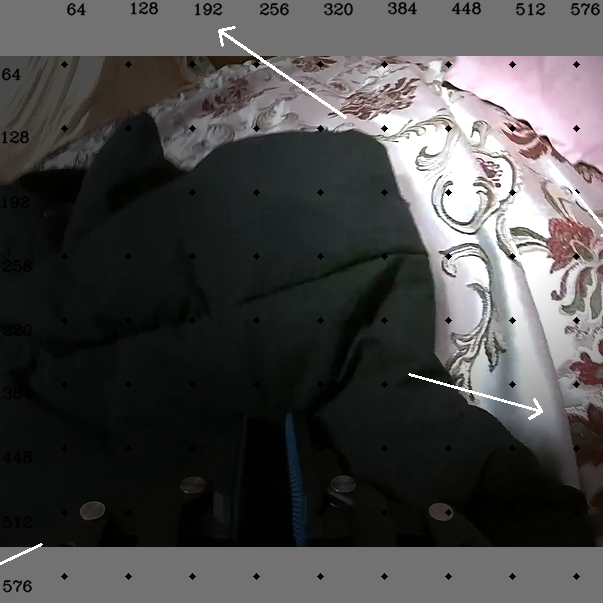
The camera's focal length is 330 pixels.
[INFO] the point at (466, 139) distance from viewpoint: 22 centimetres
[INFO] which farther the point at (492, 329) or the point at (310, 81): the point at (310, 81)
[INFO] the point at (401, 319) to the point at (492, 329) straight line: 6 centimetres
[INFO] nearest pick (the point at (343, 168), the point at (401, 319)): the point at (401, 319)
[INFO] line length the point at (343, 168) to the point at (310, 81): 53 centimetres
